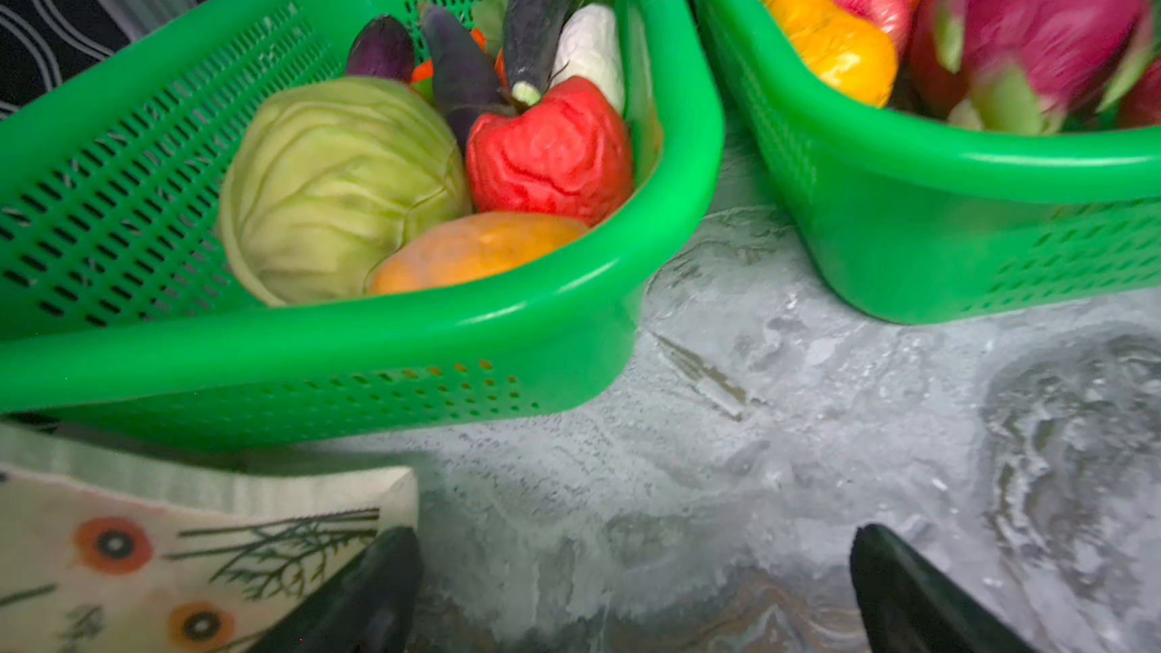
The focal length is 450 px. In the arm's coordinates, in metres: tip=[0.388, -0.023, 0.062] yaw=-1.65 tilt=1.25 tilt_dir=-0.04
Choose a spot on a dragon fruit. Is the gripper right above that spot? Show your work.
Dragon fruit: at (1034, 20)
Where the gripper would land: (656, 619)
Gap right in the picture ≈ 0.174 m
Gap up in the picture ≈ 0.178 m
Picture right, in the arm's axes = (cos(yaw), sin(yaw)) = (cos(-1.65), sin(-1.65)) = (-0.079, -0.997)
Picture up, in the arm's axes = (-sin(yaw), cos(yaw)) = (0.997, -0.079)
Move = gap right × picture right + gap up × picture up = 0.174 × (-0.079, -0.997) + 0.178 × (0.997, -0.079) = (0.164, -0.188) m
New position = tip + move = (0.388, -0.023) + (0.164, -0.188) = (0.552, -0.211) m
Length of the move = √(0.164² + (-0.188)²) = 0.249 m
Lined up (within 0.02 m)? 0.249 ≥ 0.02, so no
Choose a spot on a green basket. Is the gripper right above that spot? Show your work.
Green basket: at (142, 349)
Where the gripper would land: (656, 619)
Gap right in the picture ≈ -0.093 m
Gap up in the picture ≈ 0.028 m
Picture right, in the arm's axes = (cos(yaw), sin(yaw)) = (cos(-1.65), sin(-1.65)) = (-0.079, -0.997)
Picture up, in the arm's axes = (-sin(yaw), cos(yaw)) = (0.997, -0.079)
Move = gap right × picture right + gap up × picture up = -0.093 × (-0.079, -0.997) + 0.028 × (0.997, -0.079) = (0.035, 0.091) m
New position = tip + move = (0.388, -0.023) + (0.035, 0.091) = (0.423, 0.068) m
Length of the move = √(0.035² + 0.091²) = 0.097 m
Lined up (within 0.02 m)? 0.097 ≥ 0.02, so no
